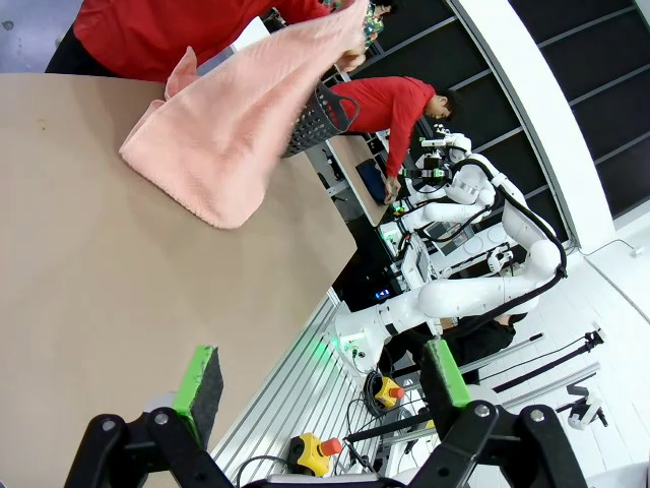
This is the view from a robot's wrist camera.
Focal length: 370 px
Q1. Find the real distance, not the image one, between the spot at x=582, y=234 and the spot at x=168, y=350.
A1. 509.7 centimeters

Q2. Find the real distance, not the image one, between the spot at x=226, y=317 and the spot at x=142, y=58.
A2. 52.6 centimeters

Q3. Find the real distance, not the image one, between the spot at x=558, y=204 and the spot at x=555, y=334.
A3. 204.2 centimeters

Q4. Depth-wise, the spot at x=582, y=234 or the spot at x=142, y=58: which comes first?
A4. the spot at x=142, y=58

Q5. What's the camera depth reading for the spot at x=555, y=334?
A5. 311.4 centimeters

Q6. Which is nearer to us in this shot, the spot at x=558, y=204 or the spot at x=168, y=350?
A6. the spot at x=168, y=350

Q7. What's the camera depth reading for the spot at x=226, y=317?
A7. 56.2 centimeters

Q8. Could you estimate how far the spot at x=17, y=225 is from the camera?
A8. 30.8 centimeters

